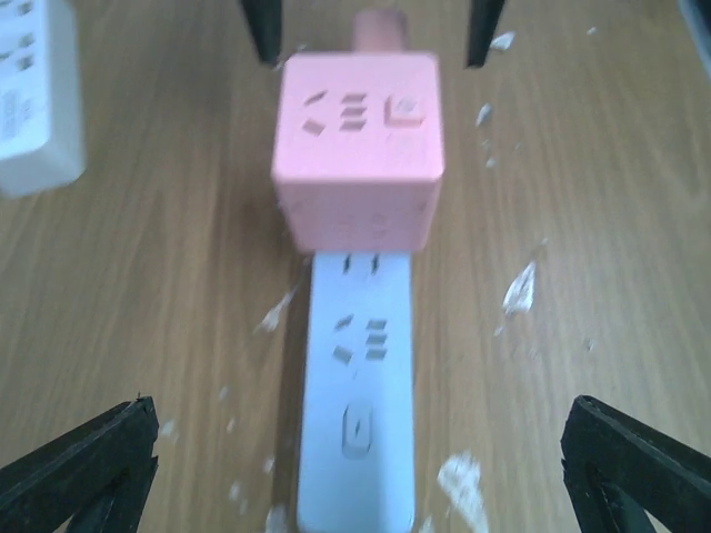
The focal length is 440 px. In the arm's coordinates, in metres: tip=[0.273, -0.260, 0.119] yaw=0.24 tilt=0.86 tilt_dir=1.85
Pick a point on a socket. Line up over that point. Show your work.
Socket: at (357, 469)
Where the gripper would land: (367, 442)
Gap right in the image ≈ -0.003 m
Gap up in the image ≈ -0.009 m
Image right, in the arm's axes = (cos(yaw), sin(yaw)) = (cos(0.24), sin(0.24)) = (0.971, 0.238)
Image up, in the arm's axes = (-sin(yaw), cos(yaw)) = (-0.238, 0.971)
Move = gap right * image right + gap up * image up = -0.003 * (0.971, 0.238) + (-0.009) * (-0.238, 0.971) = (-0.001, -0.009) m
Target = tip + move = (0.273, -0.260) + (-0.001, -0.009) = (0.272, -0.269) m
Length of the move = sqrt((-0.001)^2 + (-0.009)^2) = 0.009 m
Lined up to begin with (within 0.02 m)? 0.009 < 0.02, so yes
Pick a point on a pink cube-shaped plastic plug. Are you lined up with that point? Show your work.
Pink cube-shaped plastic plug: at (359, 163)
Where the gripper would land: (367, 442)
Gap right in the image ≈ 0.001 m
Gap up in the image ≈ 0.086 m
Image right, in the arm's axes = (cos(yaw), sin(yaw)) = (cos(0.24), sin(0.24)) = (0.971, 0.238)
Image up, in the arm's axes = (-sin(yaw), cos(yaw)) = (-0.238, 0.971)
Move = gap right * image right + gap up * image up = 0.001 * (0.971, 0.238) + 0.086 * (-0.238, 0.971) = (-0.019, 0.084) m
Target = tip + move = (0.273, -0.260) + (-0.019, 0.084) = (0.254, -0.176) m
Length of the move = sqrt((-0.019)^2 + 0.084^2) = 0.086 m
Lined up (within 0.02 m)? 0.086 >= 0.02, so no
